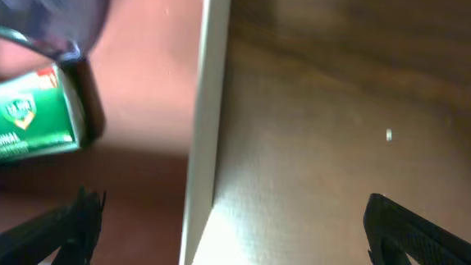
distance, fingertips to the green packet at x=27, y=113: 154mm
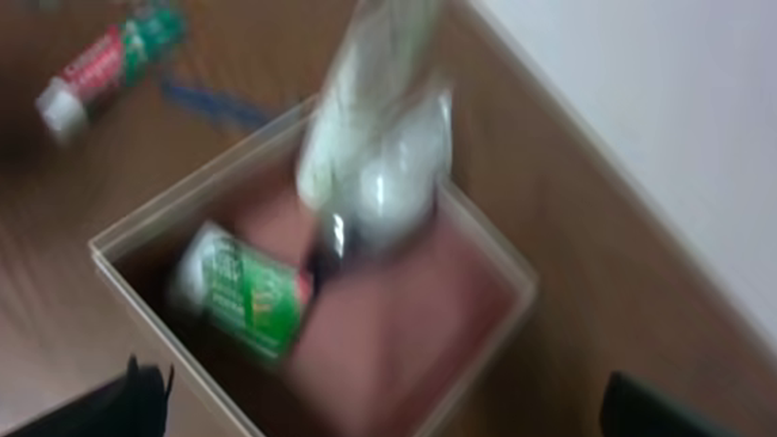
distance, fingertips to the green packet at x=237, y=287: 220mm
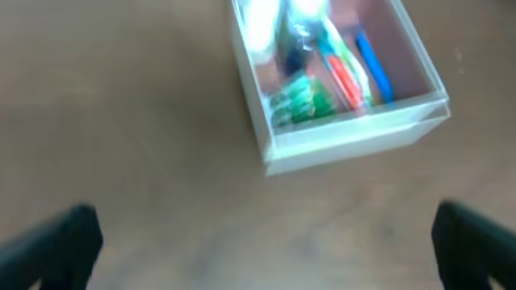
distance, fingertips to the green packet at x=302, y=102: 315mm
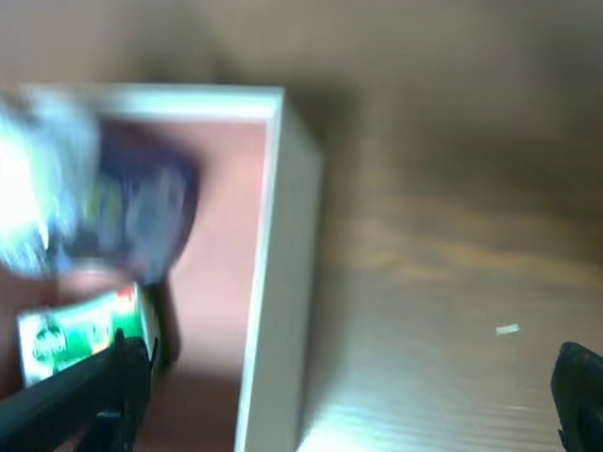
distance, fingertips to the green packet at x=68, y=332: 241mm
